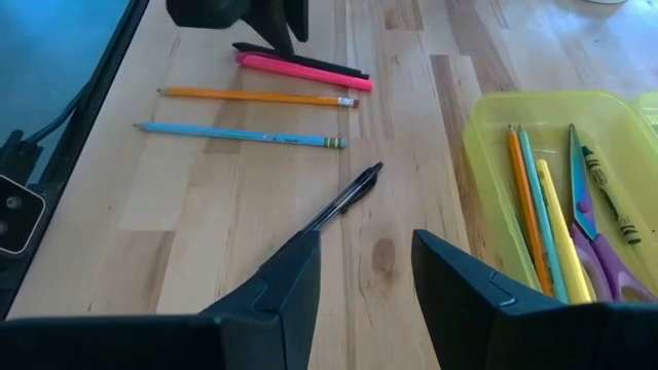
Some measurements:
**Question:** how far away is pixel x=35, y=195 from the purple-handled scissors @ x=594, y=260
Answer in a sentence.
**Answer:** The distance from the purple-handled scissors @ x=594, y=260 to pixel x=35, y=195 is 15.6 inches.

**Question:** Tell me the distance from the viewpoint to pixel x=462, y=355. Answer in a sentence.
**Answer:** The camera is separated from pixel x=462, y=355 by 2.8 inches.

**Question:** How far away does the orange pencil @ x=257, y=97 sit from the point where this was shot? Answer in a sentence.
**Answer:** As far as I can tell, the orange pencil @ x=257, y=97 is 12.2 inches from the camera.

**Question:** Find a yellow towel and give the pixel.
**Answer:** The camera can't see the yellow towel from here.

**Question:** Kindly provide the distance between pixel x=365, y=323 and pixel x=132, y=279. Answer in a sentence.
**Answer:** The direct distance between pixel x=365, y=323 and pixel x=132, y=279 works out to 6.4 inches.

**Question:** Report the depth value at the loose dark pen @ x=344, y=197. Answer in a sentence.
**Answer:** The estimated depth of the loose dark pen @ x=344, y=197 from the camera is 10.3 inches.

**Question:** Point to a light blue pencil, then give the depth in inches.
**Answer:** x=242, y=134, 11.4 inches

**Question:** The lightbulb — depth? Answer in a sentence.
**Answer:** I don't see the lightbulb anywhere in the frame.

